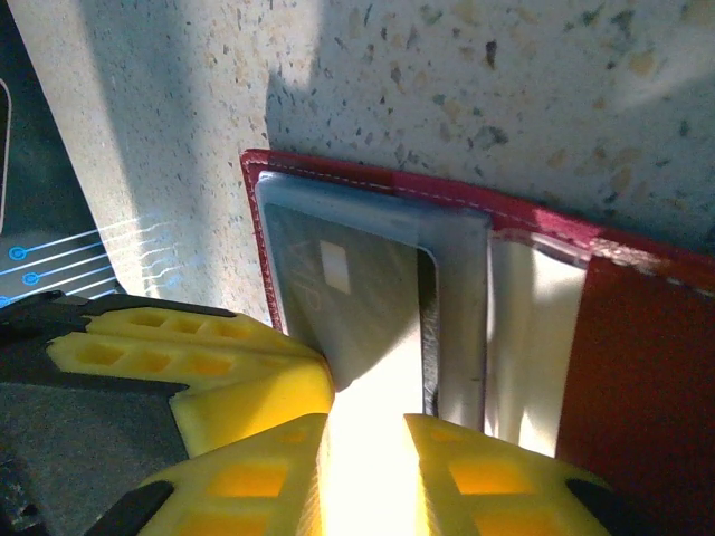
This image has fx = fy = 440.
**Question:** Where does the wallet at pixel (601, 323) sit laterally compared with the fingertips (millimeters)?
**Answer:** 33 mm to the right to line up with the wallet at pixel (601, 323).

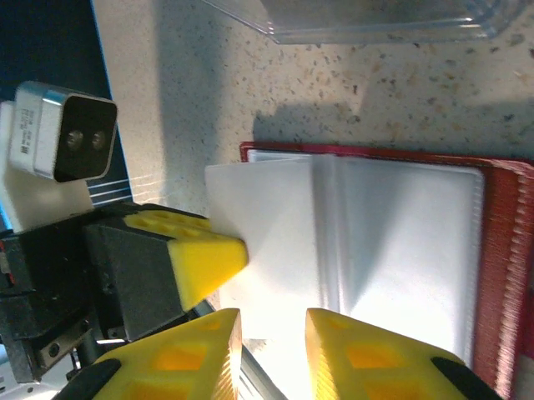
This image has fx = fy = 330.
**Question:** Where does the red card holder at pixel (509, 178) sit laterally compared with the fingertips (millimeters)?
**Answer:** 66 mm to the right to line up with the red card holder at pixel (509, 178).

